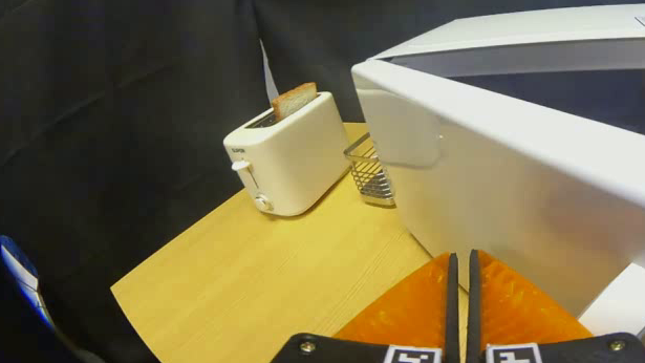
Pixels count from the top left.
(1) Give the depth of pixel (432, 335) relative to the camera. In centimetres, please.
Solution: 9.0
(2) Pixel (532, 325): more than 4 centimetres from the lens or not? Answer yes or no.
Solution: Yes
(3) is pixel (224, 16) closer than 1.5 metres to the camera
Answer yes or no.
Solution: Yes
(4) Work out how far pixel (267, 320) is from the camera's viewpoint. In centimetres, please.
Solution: 38.6
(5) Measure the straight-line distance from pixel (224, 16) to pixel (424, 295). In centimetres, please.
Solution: 102.8
